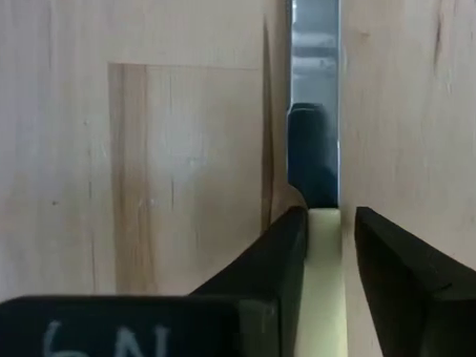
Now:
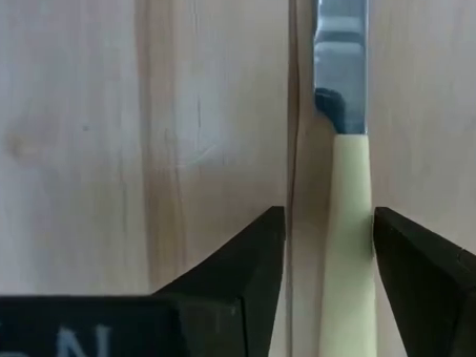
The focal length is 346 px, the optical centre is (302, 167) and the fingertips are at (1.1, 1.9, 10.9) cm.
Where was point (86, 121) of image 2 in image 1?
[55, 196]
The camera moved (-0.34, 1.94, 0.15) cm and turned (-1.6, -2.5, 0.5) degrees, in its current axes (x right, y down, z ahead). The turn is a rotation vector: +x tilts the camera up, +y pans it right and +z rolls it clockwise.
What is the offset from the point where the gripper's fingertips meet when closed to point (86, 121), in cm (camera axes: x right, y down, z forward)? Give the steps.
Same point in image 1: (55, 196)
Lens distortion: small
Without the rotation = (55, 196) rotated by (1.6, 2.5, -0.5) degrees = (78, 188)
Parallax in y = 188 - 121 = 67 px
Pixels from centre = 188 - 167 = 21 px
Depth = (focal length * move down - pixels from centre * move ahead) / parallax = (346 * 1.94 - 21 * 0.15) / 67 = (671.24 - 3.15) / 67 = 668.09 / 67 = 10.0 cm
Right of the camera = (x - centre x) * depth / focal length = (86 - 302) * 10.0 / 346 = -6.2 cm
Down from the camera = (y - centre y) * depth / focal length = (121 - 167) * 10.0 / 346 = -1.3 cm
Offset = (right, down, depth) - fingertips = (-6.2, -1.3, 10.0) - (1.1, 1.9, 10.9) = (-7.3, -3.2, -0.9) cm
Between the fingers? no
